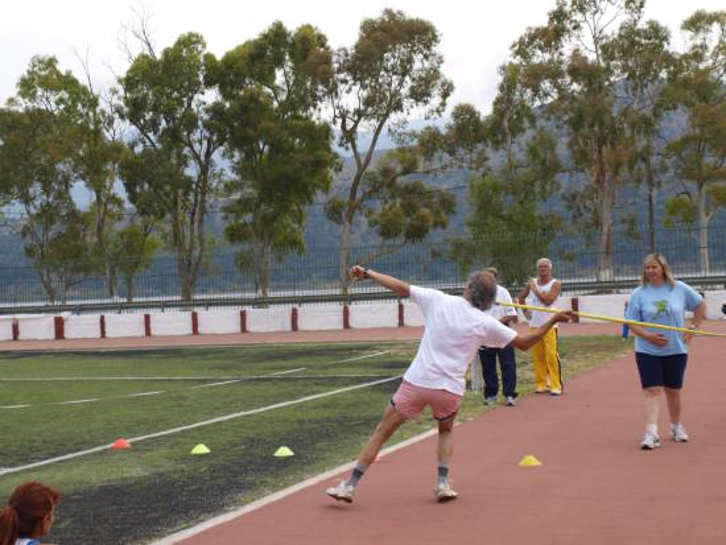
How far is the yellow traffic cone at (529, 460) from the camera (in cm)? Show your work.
Edges: (518, 463), (541, 463)
True size: about 19.2 cm
Size in the image = 541 - 518 = 23 px
Focal length: about 1090 px
Distance = focal length * true size / size in the image = 1090 * 19.2 / 23 = 909.9 cm
